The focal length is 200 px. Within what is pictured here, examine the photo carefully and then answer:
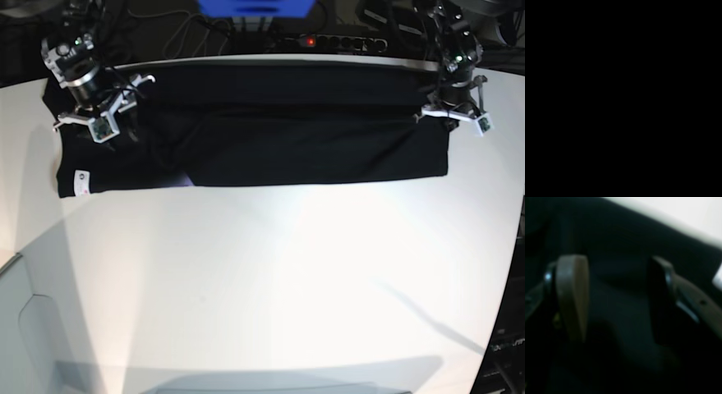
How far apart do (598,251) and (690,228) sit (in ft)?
0.366

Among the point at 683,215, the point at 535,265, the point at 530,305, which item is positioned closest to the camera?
the point at 530,305

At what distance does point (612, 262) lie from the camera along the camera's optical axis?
171 millimetres

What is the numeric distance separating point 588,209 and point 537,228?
46mm

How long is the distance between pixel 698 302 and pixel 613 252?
10.6 cm

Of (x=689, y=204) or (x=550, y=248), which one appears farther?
(x=689, y=204)

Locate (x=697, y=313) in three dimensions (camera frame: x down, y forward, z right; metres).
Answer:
(0.006, 0.075, 0.026)

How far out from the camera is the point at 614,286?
0.558ft

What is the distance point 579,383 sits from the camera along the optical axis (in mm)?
171

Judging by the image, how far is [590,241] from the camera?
6.70 inches

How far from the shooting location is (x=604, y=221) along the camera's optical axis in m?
0.171

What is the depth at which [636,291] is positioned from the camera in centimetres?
17.2

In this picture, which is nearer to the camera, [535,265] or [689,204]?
[535,265]

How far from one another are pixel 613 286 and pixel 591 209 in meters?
0.070

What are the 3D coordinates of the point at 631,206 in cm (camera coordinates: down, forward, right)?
(-9.1, 20.6, 0.8)

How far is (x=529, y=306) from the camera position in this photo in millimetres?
76

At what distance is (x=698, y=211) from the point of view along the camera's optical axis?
22.8 centimetres

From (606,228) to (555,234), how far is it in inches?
1.68

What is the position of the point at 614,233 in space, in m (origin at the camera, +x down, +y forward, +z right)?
(-0.053, 0.171, -0.008)

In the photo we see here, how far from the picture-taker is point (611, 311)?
16.4 cm

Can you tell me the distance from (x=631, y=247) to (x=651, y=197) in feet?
0.262

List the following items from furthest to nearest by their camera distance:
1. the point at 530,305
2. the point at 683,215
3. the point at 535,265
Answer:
the point at 683,215, the point at 535,265, the point at 530,305
